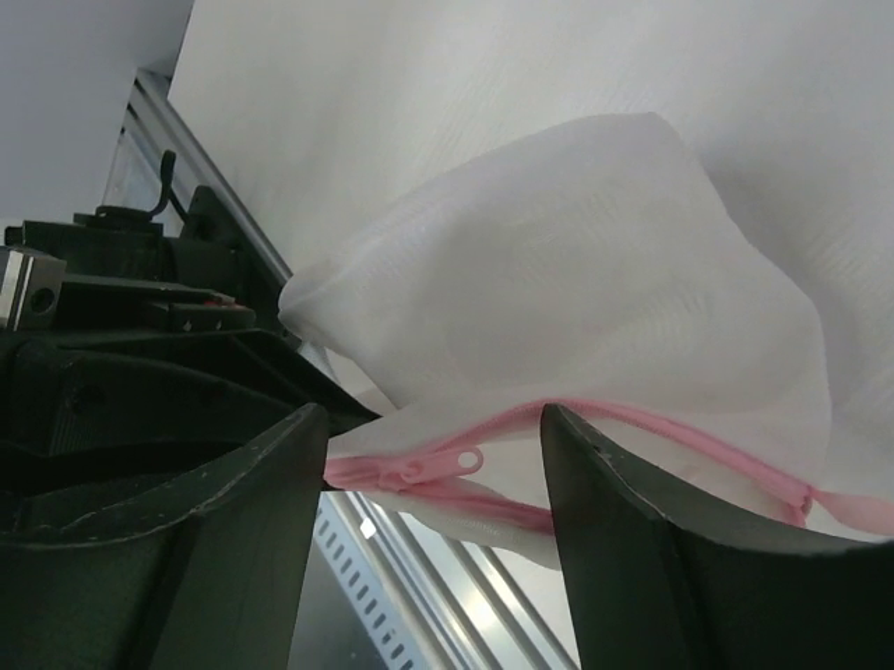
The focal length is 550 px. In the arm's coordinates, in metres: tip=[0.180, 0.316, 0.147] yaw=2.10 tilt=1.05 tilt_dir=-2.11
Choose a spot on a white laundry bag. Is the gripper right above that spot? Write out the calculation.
White laundry bag: pixel (650, 317)
Where the gripper would land: (457, 409)
Error right in the picture: about 0.037 m
Error up in the picture: about 0.027 m
Picture right, in the arm's axes = (cos(yaw), sin(yaw)) = (cos(2.10), sin(2.10)) = (-0.505, 0.863)
Picture up, in the arm's axes = (-sin(yaw), cos(yaw)) = (-0.863, -0.505)
Move = error right * picture right + error up * picture up = 0.037 * (-0.505, 0.863) + 0.027 * (-0.863, -0.505) = (-0.042, 0.018) m
Target = tip + move = (0.180, 0.316) + (-0.042, 0.018) = (0.138, 0.334) m
Length of the move = sqrt((-0.042)^2 + 0.018^2) = 0.046 m
Lined up (within 0.02 m)? 0.046 >= 0.02, so no
